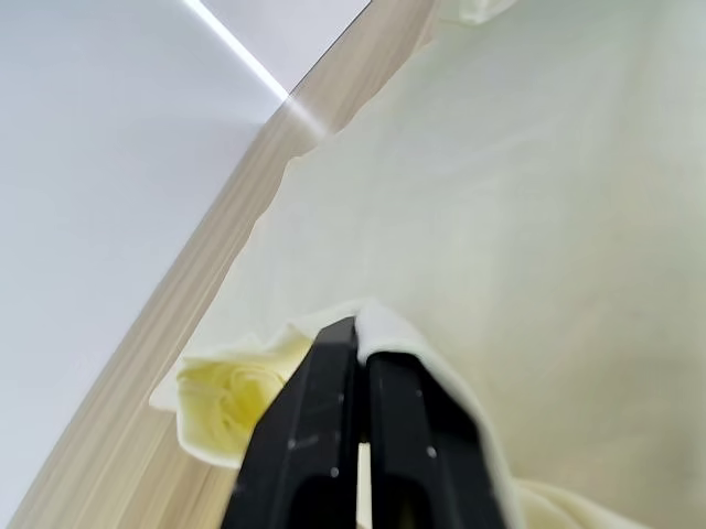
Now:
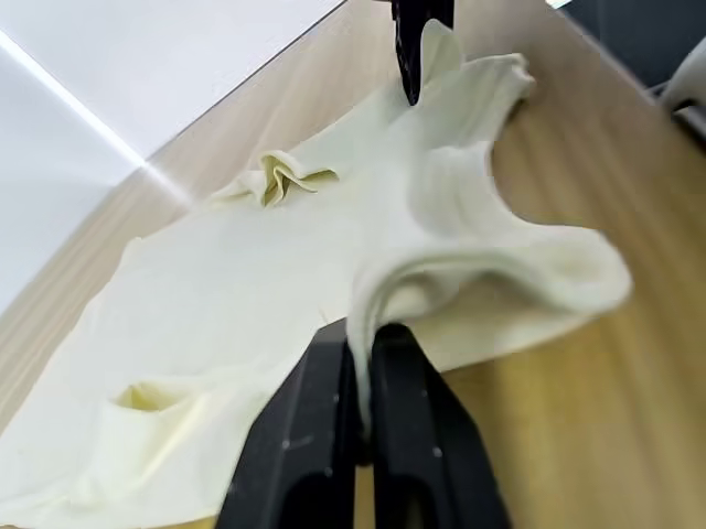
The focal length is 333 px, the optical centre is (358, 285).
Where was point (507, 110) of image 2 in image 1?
out of view
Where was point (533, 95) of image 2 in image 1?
out of view
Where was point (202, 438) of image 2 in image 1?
hidden
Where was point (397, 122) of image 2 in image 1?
out of view
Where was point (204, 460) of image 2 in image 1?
hidden
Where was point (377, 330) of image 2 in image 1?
on the gripper
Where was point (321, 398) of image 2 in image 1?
on the gripper
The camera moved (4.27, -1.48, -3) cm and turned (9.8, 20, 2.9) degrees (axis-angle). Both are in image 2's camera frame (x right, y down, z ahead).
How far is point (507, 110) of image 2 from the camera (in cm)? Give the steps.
In image 1: out of view, so can't triangulate
Depth by eye ≈ 19.2 cm
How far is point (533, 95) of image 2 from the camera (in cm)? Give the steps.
In image 1: out of view, so can't triangulate
Depth by eye ≈ 20.1 cm
